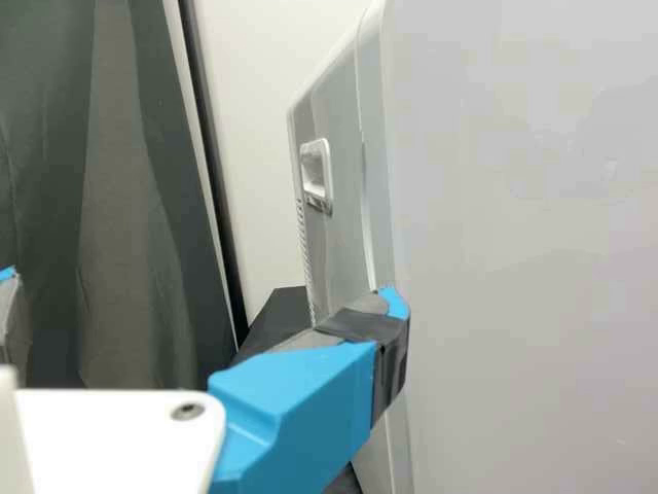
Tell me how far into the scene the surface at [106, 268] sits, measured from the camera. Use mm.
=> 741 mm
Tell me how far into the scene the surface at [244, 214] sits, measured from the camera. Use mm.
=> 811 mm
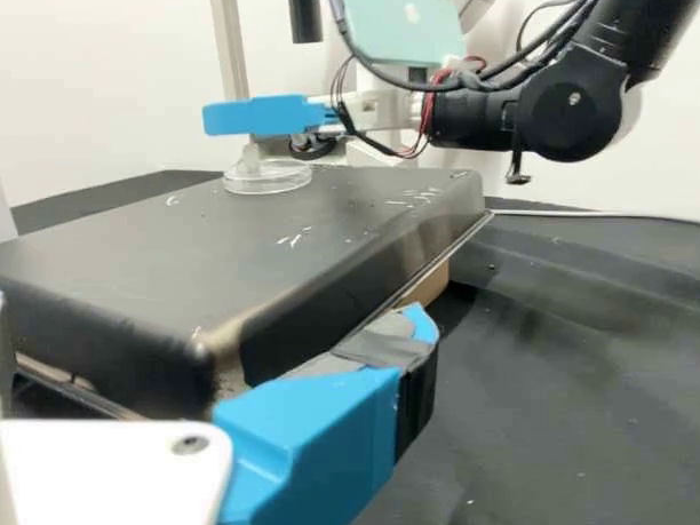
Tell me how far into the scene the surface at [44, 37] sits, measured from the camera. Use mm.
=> 1059 mm
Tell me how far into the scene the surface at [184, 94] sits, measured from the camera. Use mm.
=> 1115 mm
